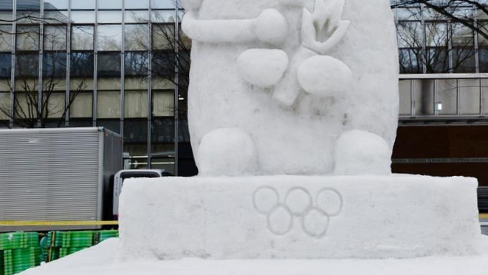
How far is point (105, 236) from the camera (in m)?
10.906
